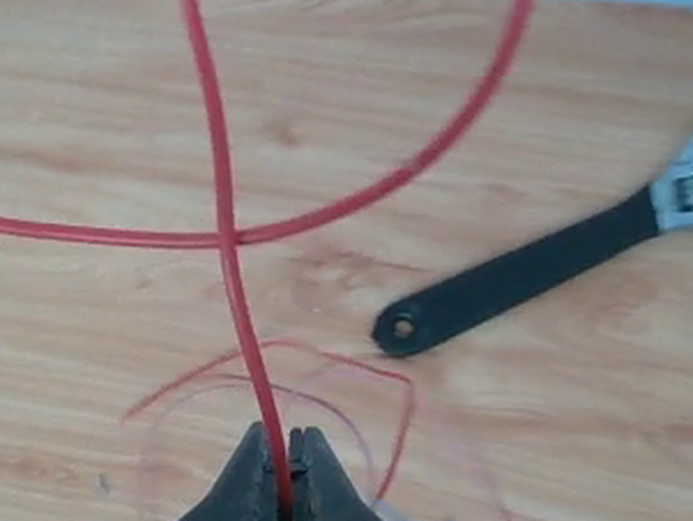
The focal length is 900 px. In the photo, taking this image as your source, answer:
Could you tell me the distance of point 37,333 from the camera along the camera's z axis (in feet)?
1.309

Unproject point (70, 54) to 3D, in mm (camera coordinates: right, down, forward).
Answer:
(-138, -102, 446)

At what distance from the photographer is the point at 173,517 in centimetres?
36.7

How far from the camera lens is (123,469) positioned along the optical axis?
376 millimetres

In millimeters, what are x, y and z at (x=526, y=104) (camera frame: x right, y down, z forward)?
(81, -70, 418)

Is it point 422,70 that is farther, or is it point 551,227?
point 422,70

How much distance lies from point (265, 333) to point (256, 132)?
0.097m

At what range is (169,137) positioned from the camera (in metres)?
0.426

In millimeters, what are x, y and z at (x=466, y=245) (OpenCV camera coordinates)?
(52, -6, 398)

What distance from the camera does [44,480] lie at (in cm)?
37.6

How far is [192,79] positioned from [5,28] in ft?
0.345

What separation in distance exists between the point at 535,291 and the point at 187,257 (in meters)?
0.154

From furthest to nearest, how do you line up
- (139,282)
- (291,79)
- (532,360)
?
(291,79) → (139,282) → (532,360)

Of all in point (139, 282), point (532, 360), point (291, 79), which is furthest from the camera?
point (291, 79)

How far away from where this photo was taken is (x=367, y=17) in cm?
43.9

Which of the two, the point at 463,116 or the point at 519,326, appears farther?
the point at 463,116

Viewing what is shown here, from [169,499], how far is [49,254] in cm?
12.8

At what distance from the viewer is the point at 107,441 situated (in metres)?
0.380

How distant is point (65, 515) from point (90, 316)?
0.290 ft

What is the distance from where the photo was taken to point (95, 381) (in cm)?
39.0

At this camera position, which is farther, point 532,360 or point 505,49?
point 505,49

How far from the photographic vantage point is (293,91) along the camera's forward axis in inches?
16.90

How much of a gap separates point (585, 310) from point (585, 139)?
0.259ft
